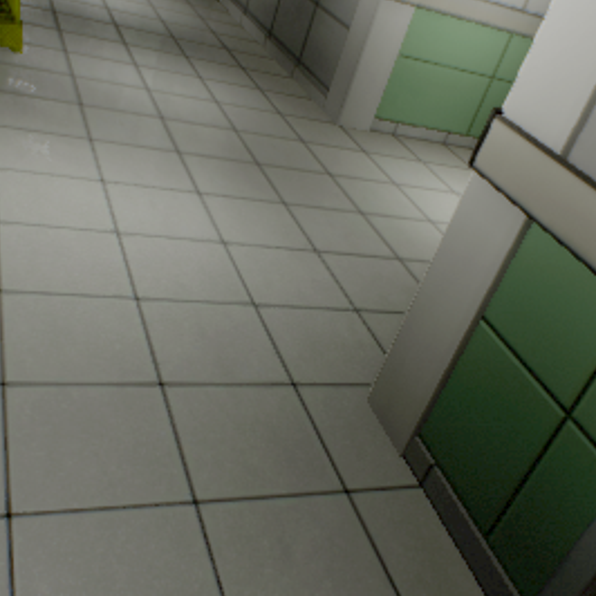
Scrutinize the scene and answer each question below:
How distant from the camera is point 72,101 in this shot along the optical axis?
4271mm

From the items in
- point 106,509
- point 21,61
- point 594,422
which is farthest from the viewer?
point 21,61

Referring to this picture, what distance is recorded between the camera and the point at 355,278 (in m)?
3.49

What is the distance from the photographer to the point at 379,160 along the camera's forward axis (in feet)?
16.8

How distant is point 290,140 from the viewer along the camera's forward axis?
490cm

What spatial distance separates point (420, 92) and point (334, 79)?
2.23 feet

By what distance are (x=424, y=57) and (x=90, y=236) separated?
3.41 m

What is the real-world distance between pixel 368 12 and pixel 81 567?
448 cm

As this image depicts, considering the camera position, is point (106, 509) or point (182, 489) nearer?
point (106, 509)

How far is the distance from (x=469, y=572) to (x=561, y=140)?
1275mm

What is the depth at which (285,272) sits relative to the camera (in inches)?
131

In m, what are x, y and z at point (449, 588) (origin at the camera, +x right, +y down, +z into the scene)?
(0.43, 0.83, 2.08)

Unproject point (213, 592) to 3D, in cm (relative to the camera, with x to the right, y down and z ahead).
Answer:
(-22, 75, 183)

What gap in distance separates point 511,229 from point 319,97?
402 cm

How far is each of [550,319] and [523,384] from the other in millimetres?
206

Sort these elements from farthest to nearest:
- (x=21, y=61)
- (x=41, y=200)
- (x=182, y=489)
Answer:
(x=21, y=61)
(x=41, y=200)
(x=182, y=489)

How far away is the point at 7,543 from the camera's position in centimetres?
176

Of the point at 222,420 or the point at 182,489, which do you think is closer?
the point at 182,489

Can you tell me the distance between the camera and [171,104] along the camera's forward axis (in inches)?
188

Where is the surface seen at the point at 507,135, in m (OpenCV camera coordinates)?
(0.60, -0.47, 2.07)

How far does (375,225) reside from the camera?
4121mm

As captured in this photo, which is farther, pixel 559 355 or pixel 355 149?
pixel 355 149

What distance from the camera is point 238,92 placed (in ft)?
17.8
